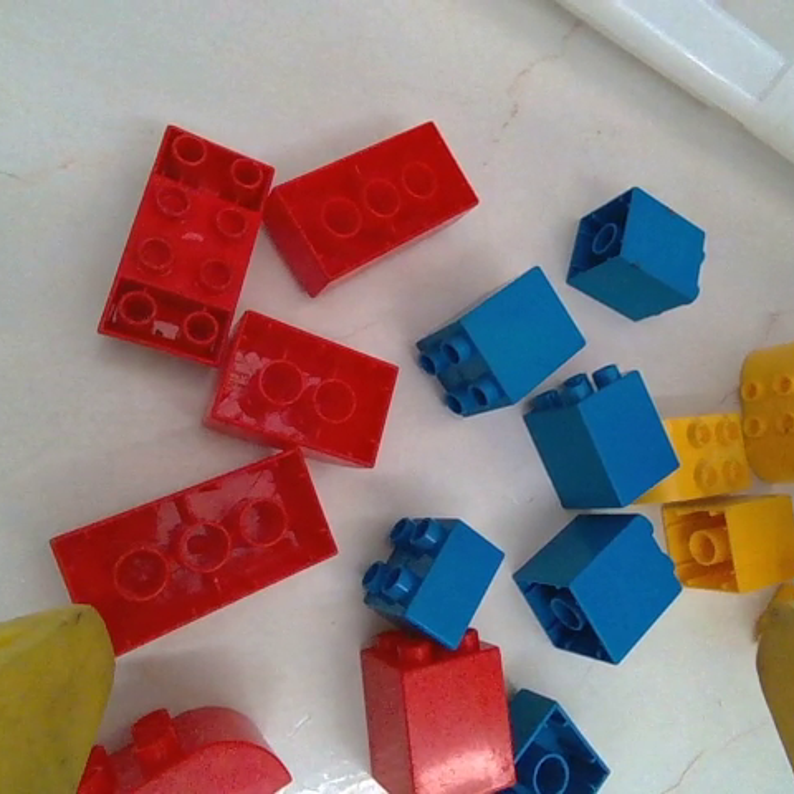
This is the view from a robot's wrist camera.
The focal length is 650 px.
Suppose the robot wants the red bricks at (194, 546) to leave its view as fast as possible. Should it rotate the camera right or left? right
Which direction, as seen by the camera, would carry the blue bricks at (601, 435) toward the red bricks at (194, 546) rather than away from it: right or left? left
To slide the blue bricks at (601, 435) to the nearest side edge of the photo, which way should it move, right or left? right
